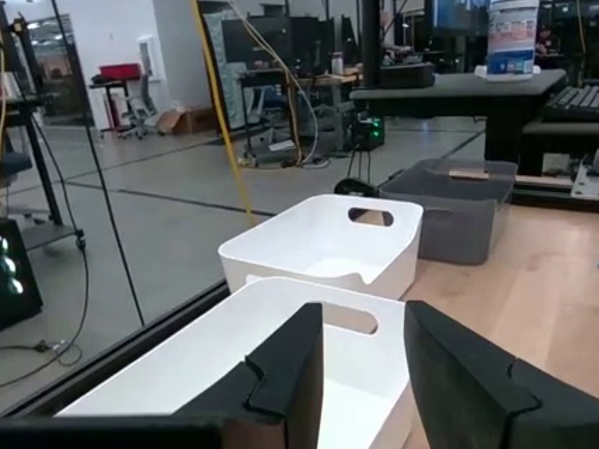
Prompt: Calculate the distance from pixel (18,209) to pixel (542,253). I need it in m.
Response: About 3.54 meters, straight-line.

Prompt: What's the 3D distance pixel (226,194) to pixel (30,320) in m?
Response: Roughly 2.02 meters.

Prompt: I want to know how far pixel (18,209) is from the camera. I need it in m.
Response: The camera is 3.25 meters from pixel (18,209).

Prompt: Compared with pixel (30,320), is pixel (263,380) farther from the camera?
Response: No

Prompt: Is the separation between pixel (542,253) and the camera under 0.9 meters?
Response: Yes

